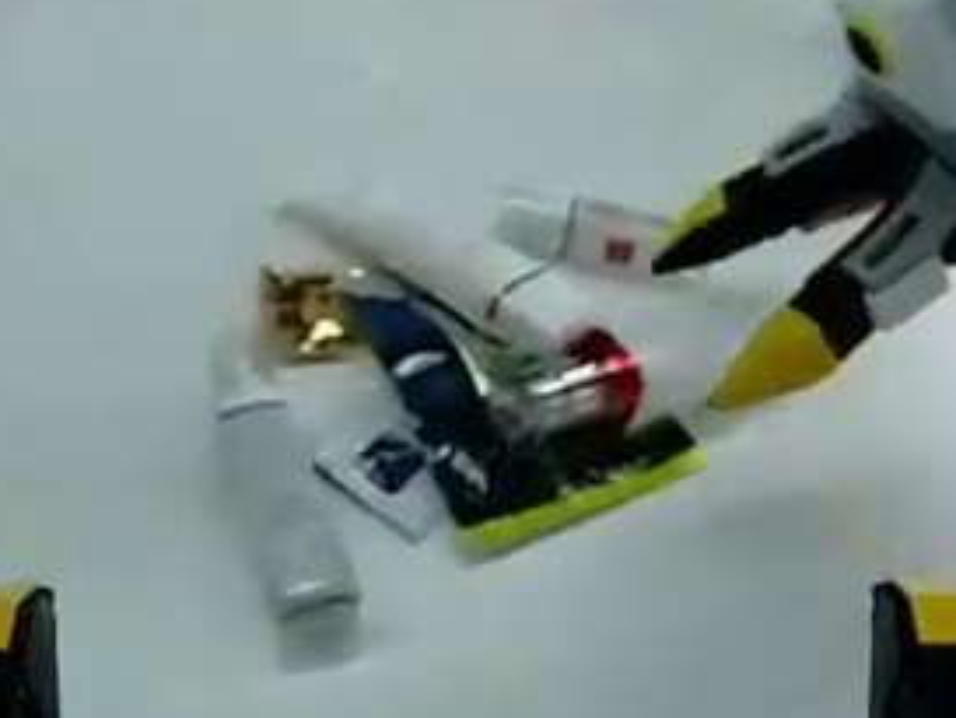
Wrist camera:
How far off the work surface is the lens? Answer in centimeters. Approximately 23.5 cm
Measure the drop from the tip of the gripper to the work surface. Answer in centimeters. Approximately 11.9 cm
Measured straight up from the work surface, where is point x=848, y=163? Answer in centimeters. Approximately 12.4 cm
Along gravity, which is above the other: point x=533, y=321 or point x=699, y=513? Point x=533, y=321
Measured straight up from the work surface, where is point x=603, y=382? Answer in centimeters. Approximately 3.5 cm
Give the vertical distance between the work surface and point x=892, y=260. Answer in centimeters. Approximately 11.8 cm
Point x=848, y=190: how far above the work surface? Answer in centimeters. Approximately 11.3 cm
